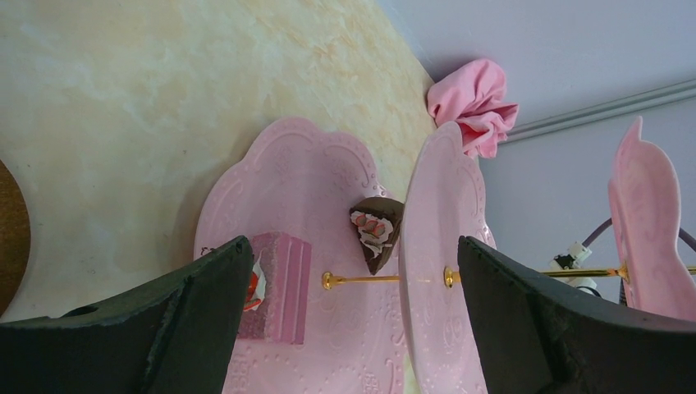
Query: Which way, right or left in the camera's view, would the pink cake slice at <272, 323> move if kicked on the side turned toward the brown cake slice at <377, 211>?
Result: Left
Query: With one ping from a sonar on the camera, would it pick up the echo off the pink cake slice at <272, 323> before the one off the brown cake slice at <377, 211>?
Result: Yes
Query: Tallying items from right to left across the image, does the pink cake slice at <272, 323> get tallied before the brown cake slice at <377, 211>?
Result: No
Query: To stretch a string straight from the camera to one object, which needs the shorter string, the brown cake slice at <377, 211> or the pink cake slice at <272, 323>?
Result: The pink cake slice
